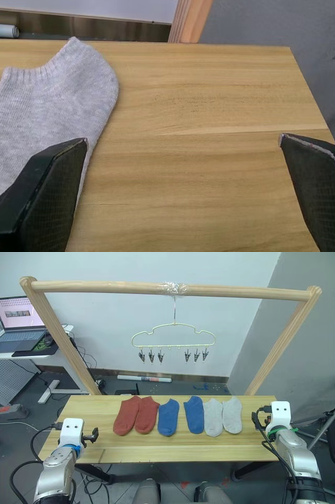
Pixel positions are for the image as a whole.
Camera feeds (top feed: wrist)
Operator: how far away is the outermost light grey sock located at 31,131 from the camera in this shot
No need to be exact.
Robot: 168 mm
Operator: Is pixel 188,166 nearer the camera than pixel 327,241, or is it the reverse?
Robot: pixel 327,241
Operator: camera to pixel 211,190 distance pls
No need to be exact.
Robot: 164 mm
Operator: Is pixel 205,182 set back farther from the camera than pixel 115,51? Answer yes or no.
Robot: no
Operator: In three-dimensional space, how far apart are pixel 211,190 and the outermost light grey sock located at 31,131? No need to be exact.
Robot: 113 mm
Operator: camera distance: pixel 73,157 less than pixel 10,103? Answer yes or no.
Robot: yes
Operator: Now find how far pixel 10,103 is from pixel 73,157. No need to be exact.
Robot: 108 mm
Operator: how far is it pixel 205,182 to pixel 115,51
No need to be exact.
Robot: 115 mm
